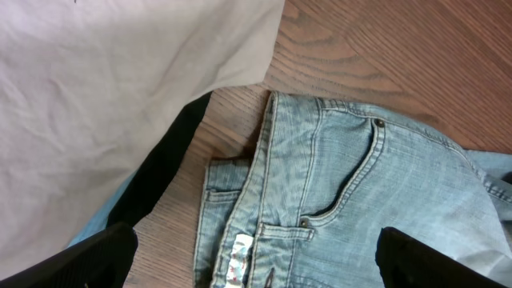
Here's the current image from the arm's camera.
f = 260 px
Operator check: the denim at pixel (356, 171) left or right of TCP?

Right.

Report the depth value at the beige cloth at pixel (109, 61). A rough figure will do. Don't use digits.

Seventeen centimetres.

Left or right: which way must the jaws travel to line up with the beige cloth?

Left.

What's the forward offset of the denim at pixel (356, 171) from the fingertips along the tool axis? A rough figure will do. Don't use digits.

Thirteen centimetres.

